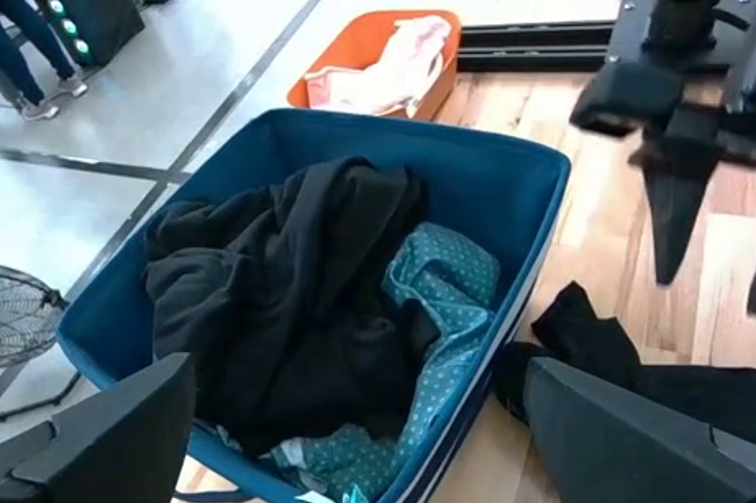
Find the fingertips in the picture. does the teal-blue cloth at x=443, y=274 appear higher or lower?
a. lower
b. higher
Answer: b. higher
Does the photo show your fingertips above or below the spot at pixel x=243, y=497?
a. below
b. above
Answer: b. above
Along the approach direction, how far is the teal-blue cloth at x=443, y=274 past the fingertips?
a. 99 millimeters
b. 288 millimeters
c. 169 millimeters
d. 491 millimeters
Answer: b. 288 millimeters
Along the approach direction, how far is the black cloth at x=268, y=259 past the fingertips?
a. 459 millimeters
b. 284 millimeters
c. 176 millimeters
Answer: b. 284 millimeters
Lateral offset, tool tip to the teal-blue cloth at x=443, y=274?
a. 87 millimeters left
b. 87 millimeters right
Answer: b. 87 millimeters right
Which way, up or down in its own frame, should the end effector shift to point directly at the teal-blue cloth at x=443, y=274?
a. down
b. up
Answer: a. down
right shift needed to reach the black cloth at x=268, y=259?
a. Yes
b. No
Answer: b. No
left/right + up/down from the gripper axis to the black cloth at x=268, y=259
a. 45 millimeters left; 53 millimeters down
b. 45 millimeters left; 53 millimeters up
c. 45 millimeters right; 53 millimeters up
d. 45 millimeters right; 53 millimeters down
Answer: a. 45 millimeters left; 53 millimeters down
